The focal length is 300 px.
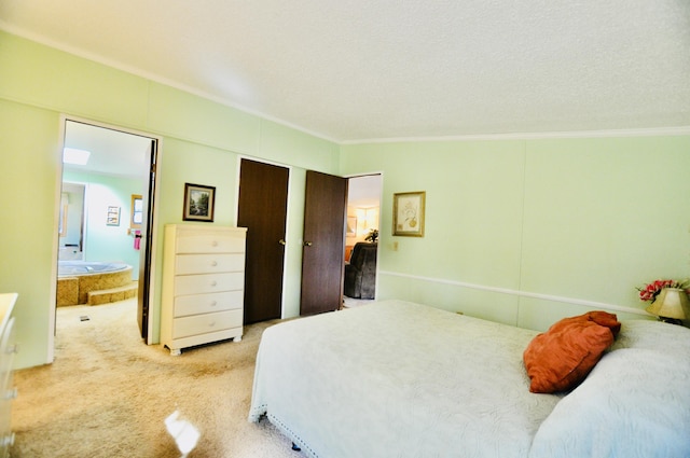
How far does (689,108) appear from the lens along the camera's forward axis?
7.55 feet

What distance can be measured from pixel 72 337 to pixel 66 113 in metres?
2.16

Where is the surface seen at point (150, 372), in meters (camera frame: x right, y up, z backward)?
(-1.54, -1.13, -2.36)

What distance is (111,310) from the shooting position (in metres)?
4.04

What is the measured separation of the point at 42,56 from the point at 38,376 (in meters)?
2.43

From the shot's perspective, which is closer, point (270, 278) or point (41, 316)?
point (41, 316)

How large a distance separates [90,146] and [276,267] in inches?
131

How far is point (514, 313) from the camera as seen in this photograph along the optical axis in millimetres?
3096

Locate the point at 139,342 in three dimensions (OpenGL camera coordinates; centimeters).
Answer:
(-202, -112, -294)

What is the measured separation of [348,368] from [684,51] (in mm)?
2664

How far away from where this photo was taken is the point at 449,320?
7.39 feet

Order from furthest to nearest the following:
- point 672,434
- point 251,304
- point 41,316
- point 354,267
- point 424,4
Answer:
1. point 354,267
2. point 251,304
3. point 41,316
4. point 424,4
5. point 672,434

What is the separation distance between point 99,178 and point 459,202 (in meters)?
7.10

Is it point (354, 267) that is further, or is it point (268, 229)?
point (354, 267)

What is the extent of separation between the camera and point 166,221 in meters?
2.96

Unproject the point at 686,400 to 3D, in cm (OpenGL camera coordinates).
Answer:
(91, -45, -79)

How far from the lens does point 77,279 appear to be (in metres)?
4.29

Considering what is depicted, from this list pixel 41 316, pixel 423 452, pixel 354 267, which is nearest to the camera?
pixel 423 452

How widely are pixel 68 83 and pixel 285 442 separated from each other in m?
3.13

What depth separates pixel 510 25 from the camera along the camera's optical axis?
173cm

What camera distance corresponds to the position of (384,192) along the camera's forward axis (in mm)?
4117

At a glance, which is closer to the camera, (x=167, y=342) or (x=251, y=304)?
(x=167, y=342)

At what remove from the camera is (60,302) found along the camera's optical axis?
417 centimetres
